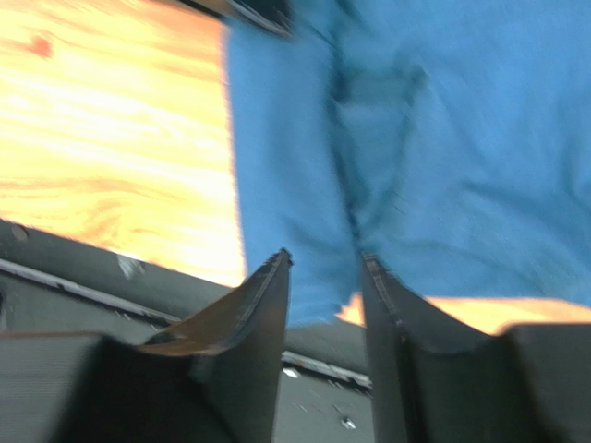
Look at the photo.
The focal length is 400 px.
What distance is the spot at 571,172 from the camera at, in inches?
About 7.2 in.
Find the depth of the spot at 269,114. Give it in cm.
I'd say 19.2 cm.
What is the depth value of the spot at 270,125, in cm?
Looks like 19.3 cm.
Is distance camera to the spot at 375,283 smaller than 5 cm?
no
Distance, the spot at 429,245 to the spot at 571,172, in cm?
I get 7.7 cm.
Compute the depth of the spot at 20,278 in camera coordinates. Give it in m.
0.286 m.
